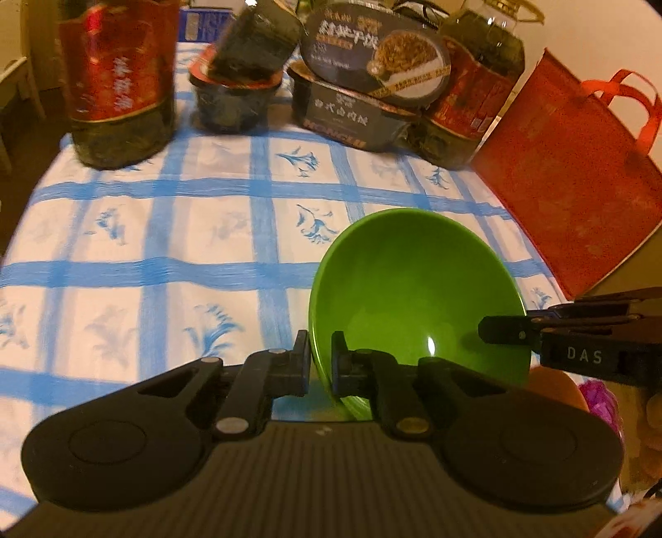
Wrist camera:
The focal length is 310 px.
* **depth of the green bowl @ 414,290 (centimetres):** 22
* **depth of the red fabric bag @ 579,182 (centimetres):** 35
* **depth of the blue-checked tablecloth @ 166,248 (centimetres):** 27
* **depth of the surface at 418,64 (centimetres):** 35
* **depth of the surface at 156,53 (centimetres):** 24
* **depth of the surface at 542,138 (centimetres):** 38
